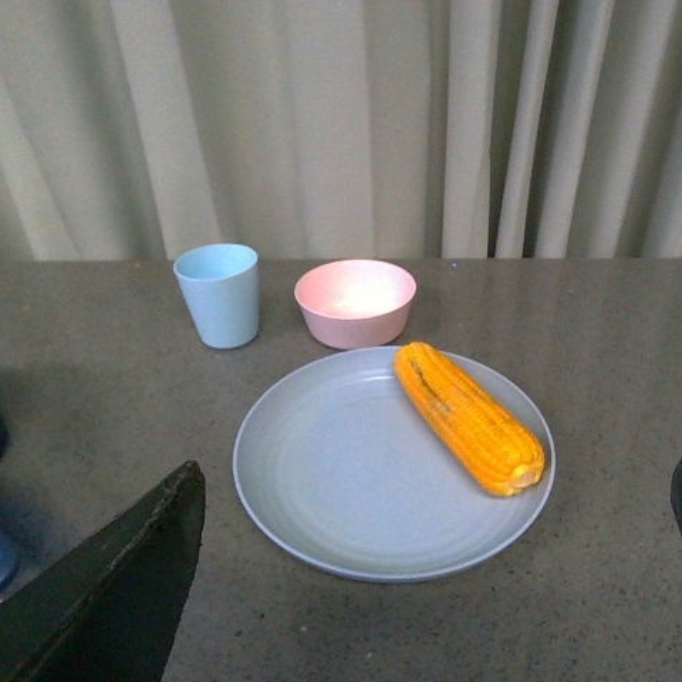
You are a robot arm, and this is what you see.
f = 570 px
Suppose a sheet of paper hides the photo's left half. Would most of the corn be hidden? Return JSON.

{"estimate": "no"}

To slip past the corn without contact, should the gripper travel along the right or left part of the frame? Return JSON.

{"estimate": "left"}

